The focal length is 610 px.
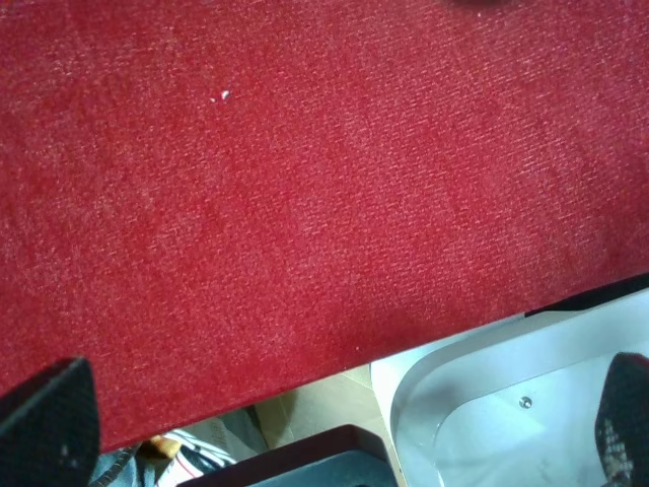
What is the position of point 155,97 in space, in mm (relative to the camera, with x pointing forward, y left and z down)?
(272, 76, -66)

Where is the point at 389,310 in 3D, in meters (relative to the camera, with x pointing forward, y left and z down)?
(0.286, -0.028, 0.030)

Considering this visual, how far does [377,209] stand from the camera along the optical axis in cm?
28.1

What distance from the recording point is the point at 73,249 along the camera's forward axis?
0.277 m

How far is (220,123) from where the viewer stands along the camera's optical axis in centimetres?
27.4

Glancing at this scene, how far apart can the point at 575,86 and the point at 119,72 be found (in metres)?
0.203

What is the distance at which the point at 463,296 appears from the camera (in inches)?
11.32

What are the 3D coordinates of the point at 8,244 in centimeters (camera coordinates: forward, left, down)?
(27.5, 14.2, -0.2)

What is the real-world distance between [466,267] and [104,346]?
17.0 centimetres

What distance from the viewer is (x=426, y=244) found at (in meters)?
0.284

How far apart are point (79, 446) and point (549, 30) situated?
10.28 inches

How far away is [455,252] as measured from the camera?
285mm

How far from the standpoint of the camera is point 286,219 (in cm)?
28.0

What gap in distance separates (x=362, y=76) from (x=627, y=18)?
0.399 feet

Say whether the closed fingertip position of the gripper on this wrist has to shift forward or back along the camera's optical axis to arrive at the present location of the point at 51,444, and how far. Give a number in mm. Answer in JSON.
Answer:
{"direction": "back", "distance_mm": 34}

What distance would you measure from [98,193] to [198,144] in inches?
1.93

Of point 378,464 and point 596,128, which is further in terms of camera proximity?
point 596,128

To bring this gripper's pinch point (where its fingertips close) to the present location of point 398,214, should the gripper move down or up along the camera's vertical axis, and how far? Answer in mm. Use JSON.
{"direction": "up", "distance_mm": 45}

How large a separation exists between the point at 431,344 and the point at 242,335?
88mm

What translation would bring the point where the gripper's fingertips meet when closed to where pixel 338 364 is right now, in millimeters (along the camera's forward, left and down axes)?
(164, -1, 25)

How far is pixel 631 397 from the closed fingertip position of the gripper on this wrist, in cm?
5.2

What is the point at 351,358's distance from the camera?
0.288 meters

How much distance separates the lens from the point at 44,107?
270 millimetres
